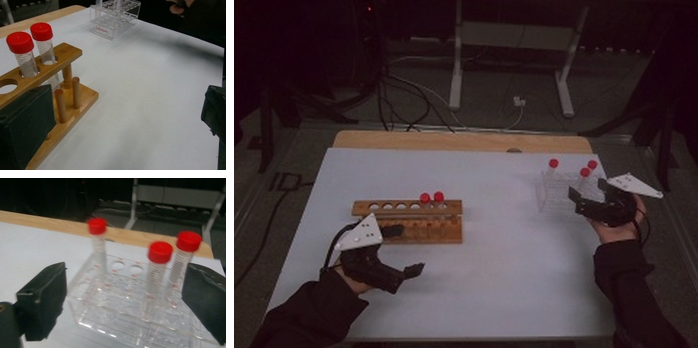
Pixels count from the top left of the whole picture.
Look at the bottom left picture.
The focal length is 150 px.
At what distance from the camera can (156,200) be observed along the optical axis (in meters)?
1.56

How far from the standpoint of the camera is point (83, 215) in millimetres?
1725

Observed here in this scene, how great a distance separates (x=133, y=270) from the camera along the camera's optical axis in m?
0.20

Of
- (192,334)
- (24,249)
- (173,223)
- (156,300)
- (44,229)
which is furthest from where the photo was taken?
(173,223)

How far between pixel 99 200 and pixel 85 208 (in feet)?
1.76

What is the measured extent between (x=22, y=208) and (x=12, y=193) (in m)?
0.15

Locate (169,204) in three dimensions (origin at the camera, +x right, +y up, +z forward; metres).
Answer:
(0.708, 0.726, 1.921)

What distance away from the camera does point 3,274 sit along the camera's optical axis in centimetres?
28.6

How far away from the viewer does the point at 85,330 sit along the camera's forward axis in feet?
0.68

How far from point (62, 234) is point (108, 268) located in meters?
0.24

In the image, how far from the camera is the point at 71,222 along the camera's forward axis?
482 mm

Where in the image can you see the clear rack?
[125, 308]

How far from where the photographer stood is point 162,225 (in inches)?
65.33

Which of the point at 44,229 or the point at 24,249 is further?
the point at 44,229

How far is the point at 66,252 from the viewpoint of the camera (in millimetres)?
333

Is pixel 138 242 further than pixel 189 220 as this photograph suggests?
No

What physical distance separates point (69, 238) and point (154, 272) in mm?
282

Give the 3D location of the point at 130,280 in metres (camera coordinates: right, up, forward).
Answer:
(0.022, -0.021, 0.187)
